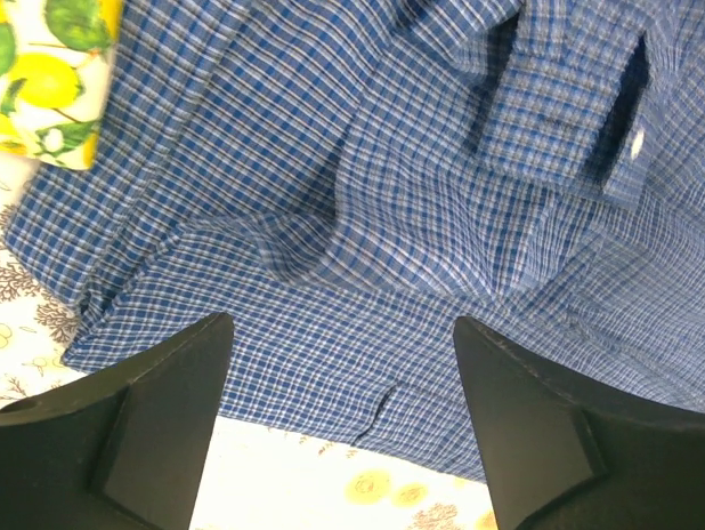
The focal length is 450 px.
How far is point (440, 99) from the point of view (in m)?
0.22

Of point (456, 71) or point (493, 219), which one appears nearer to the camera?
point (456, 71)

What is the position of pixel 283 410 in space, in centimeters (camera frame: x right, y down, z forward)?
(-4.1, 8.7, 26.5)

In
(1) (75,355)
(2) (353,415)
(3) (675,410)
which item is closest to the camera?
(3) (675,410)

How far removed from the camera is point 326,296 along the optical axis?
242mm

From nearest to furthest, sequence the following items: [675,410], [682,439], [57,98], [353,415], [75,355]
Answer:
[682,439]
[675,410]
[57,98]
[75,355]
[353,415]

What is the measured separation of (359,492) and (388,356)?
12.8 cm

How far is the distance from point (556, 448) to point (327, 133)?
16.5cm

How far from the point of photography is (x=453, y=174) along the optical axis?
236 millimetres

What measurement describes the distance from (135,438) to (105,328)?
5.71 inches

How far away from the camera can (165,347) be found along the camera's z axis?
0.11 metres

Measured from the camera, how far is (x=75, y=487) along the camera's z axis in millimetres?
66

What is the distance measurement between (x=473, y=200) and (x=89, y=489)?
212 mm

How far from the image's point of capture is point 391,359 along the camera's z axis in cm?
27.5

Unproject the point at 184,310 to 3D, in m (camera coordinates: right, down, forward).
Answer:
(-0.085, 0.023, 0.224)

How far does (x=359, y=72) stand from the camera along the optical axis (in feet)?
0.67

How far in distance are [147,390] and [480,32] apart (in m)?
0.19

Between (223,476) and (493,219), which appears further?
(223,476)

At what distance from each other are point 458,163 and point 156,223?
6.00 inches

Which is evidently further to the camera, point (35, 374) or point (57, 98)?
point (35, 374)

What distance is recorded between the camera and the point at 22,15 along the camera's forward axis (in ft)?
0.47

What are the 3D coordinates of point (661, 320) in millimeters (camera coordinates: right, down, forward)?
(233, 42, 337)

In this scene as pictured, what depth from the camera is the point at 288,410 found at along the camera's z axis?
26.6 centimetres
